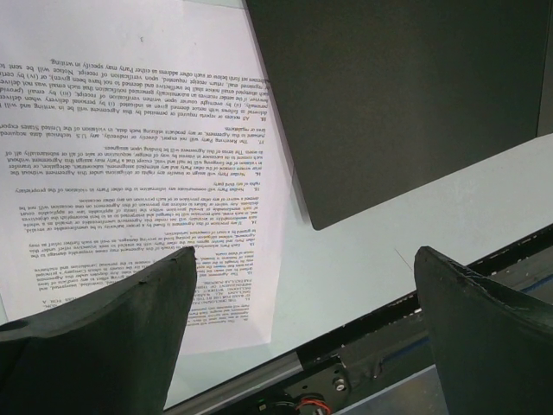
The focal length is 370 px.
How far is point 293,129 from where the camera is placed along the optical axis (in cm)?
27.3

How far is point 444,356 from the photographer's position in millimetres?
114

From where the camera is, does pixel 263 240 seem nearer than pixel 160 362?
No

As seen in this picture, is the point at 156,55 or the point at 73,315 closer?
the point at 73,315

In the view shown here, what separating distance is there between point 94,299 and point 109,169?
18.5cm

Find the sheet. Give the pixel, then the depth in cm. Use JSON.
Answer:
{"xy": [112, 147], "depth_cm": 25.5}

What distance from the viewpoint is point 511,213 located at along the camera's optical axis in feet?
1.25

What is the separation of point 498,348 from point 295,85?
21.7 cm

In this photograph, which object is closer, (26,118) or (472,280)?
(472,280)

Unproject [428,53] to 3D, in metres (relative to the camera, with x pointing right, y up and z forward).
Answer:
(0.114, 0.116, 0.268)

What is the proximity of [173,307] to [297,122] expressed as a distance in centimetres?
18.1

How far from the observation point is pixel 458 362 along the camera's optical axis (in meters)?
0.10

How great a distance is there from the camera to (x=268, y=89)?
25.8cm

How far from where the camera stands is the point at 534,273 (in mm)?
441

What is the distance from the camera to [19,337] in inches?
2.58

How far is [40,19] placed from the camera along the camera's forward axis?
8.39 inches

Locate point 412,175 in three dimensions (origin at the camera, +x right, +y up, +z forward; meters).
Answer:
(0.120, 0.028, 0.319)

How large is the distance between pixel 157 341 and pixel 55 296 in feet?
0.76
